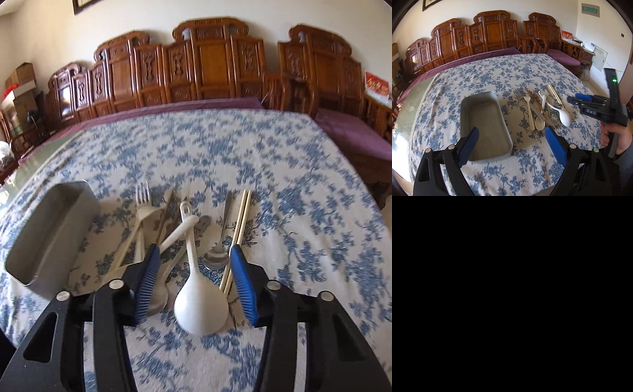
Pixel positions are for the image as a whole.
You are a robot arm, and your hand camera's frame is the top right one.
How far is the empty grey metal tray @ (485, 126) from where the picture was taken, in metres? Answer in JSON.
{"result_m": 0.277}
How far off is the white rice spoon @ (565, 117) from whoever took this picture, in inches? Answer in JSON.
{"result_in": 10.5}
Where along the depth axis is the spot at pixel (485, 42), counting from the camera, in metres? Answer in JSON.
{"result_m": 1.061}
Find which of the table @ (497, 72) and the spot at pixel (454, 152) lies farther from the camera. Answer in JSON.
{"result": "table @ (497, 72)"}
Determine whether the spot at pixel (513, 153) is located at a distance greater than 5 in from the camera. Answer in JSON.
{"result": true}
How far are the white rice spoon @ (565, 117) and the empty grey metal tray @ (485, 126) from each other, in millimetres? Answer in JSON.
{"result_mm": 261}
